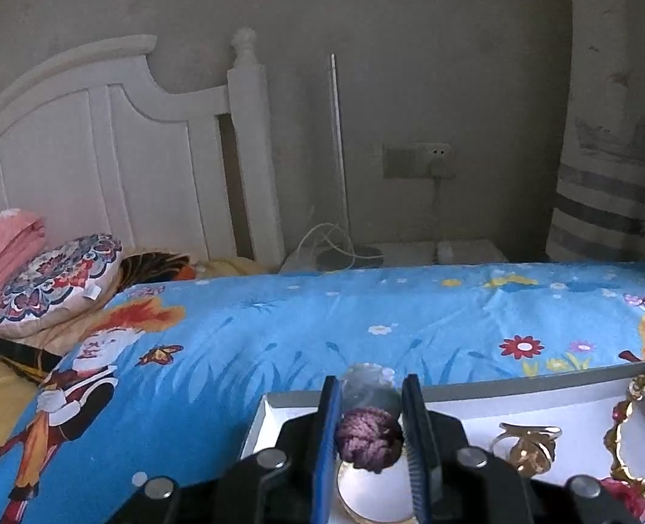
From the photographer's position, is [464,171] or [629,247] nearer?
[629,247]

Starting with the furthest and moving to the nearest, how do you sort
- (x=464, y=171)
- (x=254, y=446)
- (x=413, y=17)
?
1. (x=464, y=171)
2. (x=413, y=17)
3. (x=254, y=446)

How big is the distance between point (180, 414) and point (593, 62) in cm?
79.1

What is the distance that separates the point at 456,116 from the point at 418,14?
0.268 m

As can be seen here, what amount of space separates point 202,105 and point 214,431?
792 mm

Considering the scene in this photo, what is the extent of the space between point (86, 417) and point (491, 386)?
0.327m

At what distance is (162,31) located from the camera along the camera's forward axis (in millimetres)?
777

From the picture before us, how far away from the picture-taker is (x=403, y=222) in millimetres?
910

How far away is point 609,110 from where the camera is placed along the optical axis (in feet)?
1.522

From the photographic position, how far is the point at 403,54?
754 mm

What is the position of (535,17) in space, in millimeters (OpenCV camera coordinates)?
(478, -610, 649)

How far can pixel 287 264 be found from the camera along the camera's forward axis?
90.6 cm

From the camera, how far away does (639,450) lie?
0.153 m

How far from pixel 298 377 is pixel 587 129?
2.085 ft

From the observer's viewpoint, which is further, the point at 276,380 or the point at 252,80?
the point at 252,80

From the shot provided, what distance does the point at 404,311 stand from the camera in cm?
35.7

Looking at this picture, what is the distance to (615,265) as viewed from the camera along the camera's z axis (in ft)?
1.298

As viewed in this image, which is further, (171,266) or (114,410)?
(171,266)

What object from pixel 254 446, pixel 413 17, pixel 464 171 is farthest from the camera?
pixel 464 171

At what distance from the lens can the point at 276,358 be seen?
0.315 metres

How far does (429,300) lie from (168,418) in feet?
0.885

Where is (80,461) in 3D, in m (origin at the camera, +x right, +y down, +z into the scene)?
(-0.196, 0.146, 0.216)

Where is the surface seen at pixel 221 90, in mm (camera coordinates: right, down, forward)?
(-246, -406, 799)
